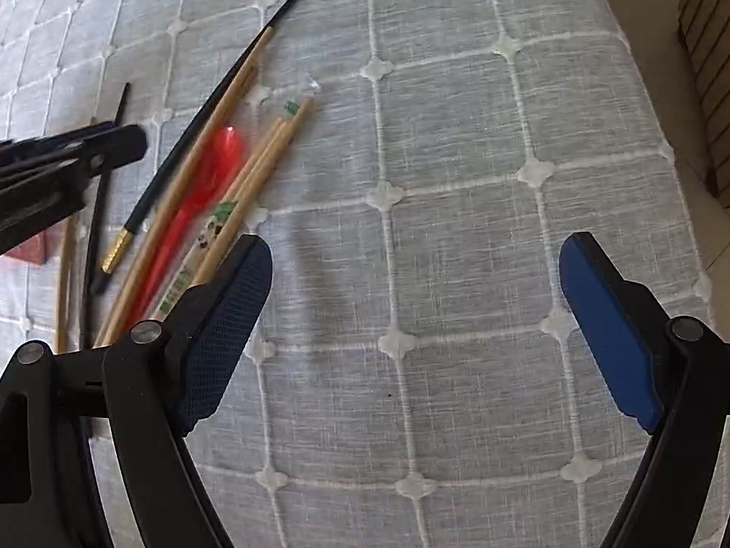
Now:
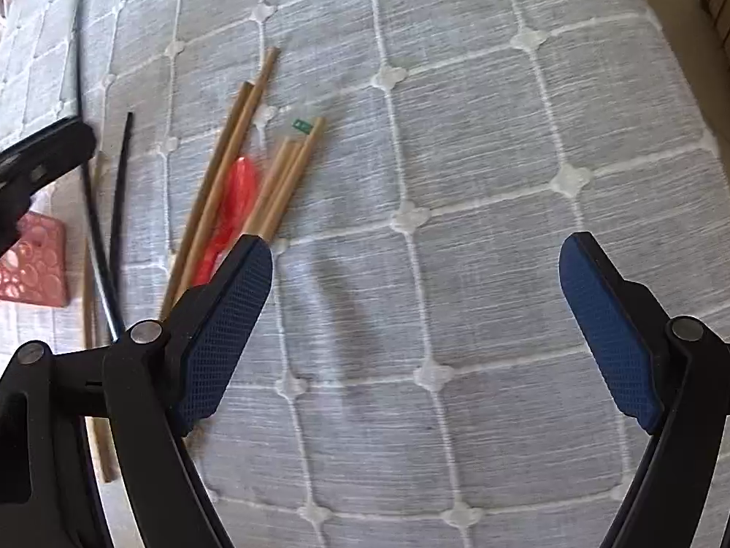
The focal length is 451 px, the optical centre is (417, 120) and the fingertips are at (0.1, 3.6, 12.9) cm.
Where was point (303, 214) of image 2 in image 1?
[285, 187]
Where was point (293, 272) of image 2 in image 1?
[272, 240]
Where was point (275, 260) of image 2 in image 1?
[259, 232]
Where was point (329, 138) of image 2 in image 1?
[316, 119]
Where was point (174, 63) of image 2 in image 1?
[175, 40]
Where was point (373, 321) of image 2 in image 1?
[343, 290]
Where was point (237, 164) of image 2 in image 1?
[225, 136]
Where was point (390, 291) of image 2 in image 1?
[362, 263]
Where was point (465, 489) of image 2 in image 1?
[420, 459]
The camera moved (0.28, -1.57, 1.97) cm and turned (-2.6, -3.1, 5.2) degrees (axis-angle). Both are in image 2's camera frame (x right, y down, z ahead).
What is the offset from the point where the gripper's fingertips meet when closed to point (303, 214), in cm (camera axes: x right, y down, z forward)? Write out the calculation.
In image 1: (285, 187)
Lens distortion: small
With the camera's turn undone = (285, 187) rotated by (2.6, 3.1, -5.2) degrees = (317, 176)
Disparity in y = 176 - 214 = -38 px
Pixels from centre = 176 - 120 = 56 px
Depth = (focal length × move down - pixels from centre × move ahead) / disparity = (451 × (-1.57) - 56 × 1.97) / (-38) = (-708.07 - 110.32) / (-38) = -818.39 / (-38) = 21.5 cm
Right of the camera ≈ -5.7 cm
Down from the camera ≈ 4.6 cm
Offset = (right, down, depth) - fingertips = (-5.7, 4.6, 21.5) - (0.1, 3.6, 12.9) = (-5.8, 1.0, 8.6) cm
Would the fingertips close on that exact spot? no
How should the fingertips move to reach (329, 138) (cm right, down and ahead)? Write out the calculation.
In image 1: (316, 119)
Lens distortion: small
With the camera's turn undone = (316, 119) rotated by (2.6, 3.1, -5.2) degrees = (341, 107)
Disparity in y = 107 - 138 = -31 px
Pixels from centre = 107 - 120 = -13 px
Depth = (focal length × move down - pixels from centre × move ahead) / disparity = (451 × (-1.57) - (-13) × 1.97) / (-31) = (-708.07 - (-25.61)) / (-31) = -682.46 / (-31) = 22.0 cm
Right of the camera = (x - centre x) × depth / focal length = (329 - 417) × 22.0 / 451 = -4.3 cm
Down from the camera = (y - centre y) × depth / focal length = (138 - 120) × 22.0 / 451 = 0.9 cm
Offset = (right, down, depth) - fingertips = (-4.3, 0.9, 22.0) - (0.1, 3.6, 12.9) = (-4.4, -2.7, 9.1) cm
Would the fingertips close on that exact spot? no
